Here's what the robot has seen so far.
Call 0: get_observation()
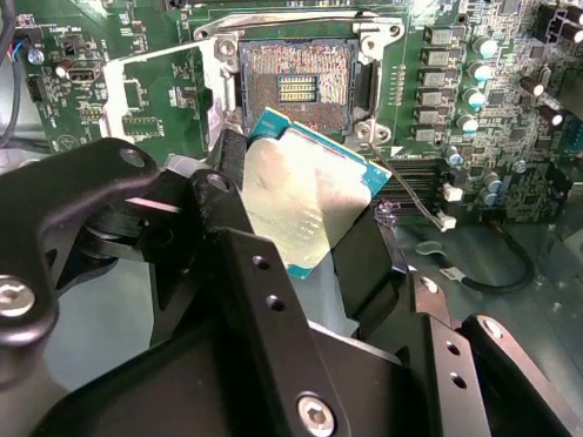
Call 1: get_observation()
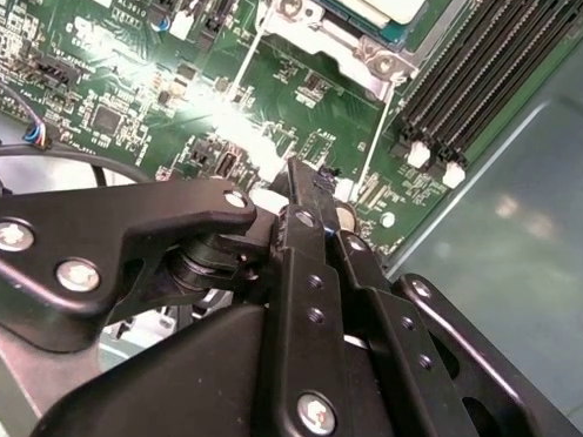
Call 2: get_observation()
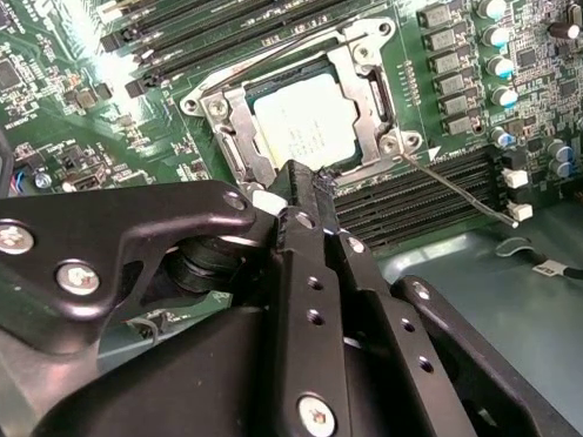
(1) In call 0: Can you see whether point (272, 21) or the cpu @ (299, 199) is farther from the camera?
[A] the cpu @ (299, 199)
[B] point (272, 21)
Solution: [B]
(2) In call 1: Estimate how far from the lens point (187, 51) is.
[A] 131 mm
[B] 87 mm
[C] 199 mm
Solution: [C]
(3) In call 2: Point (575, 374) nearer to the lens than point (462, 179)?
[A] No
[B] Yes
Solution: [B]
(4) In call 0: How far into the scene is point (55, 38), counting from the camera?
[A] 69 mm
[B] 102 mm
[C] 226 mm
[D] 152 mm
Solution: [C]
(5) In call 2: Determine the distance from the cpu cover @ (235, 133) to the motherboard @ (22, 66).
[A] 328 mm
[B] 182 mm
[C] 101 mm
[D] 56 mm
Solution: [C]
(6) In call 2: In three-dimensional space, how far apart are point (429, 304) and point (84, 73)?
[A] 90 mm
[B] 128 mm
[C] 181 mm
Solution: [C]
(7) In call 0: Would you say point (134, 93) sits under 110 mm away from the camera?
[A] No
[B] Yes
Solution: [A]
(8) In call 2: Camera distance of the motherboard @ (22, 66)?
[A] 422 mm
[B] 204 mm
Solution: [B]
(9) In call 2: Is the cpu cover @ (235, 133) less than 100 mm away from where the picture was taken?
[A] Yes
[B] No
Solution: [B]
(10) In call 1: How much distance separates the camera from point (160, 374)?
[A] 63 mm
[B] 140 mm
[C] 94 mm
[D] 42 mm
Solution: [A]
